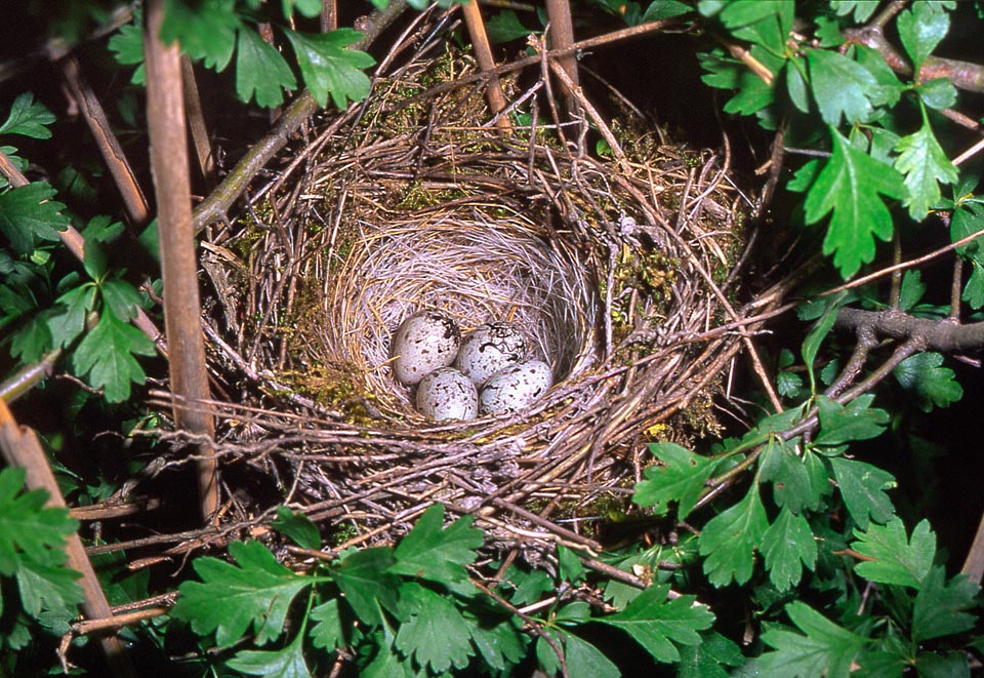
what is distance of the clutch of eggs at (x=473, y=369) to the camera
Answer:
0.353 meters
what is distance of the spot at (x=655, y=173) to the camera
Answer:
0.297 meters
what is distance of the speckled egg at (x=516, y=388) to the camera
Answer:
0.326 meters
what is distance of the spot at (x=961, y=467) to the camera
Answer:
0.307 meters
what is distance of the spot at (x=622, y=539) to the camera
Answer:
0.274 meters
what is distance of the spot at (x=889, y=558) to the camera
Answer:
0.256 meters
